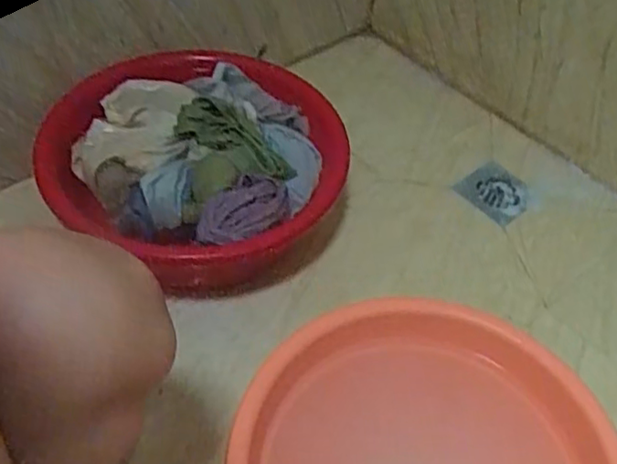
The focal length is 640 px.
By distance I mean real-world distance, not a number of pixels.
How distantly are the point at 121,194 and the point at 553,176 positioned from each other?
2.335 ft

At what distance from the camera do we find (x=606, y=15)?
2.767 feet

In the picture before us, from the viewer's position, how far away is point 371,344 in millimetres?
663

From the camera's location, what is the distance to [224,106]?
0.847 metres

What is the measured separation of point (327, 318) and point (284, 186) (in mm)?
213

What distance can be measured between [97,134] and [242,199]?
0.230m

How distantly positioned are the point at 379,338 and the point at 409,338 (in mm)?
31

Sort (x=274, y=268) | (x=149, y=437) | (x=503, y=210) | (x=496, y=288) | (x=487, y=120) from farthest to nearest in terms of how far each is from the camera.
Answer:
(x=487, y=120), (x=503, y=210), (x=496, y=288), (x=274, y=268), (x=149, y=437)

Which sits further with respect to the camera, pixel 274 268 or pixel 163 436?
pixel 274 268

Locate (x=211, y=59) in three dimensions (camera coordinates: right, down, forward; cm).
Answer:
(-13.6, -24.1, 90.4)

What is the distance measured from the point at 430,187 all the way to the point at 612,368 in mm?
369

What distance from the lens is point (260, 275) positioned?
770 mm

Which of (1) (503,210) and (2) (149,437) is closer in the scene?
(2) (149,437)

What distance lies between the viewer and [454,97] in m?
1.128

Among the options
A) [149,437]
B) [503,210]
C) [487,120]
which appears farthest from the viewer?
[487,120]

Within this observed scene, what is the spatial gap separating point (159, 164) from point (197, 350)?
23.0 centimetres

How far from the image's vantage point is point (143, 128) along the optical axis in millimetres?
830

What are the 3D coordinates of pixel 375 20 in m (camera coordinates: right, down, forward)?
(0.122, -0.385, 1.170)

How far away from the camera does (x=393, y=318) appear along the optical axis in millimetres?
661

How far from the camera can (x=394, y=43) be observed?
125.3 cm

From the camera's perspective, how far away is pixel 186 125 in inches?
32.58

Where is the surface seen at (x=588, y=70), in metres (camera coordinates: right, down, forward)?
(0.408, -0.235, 0.930)
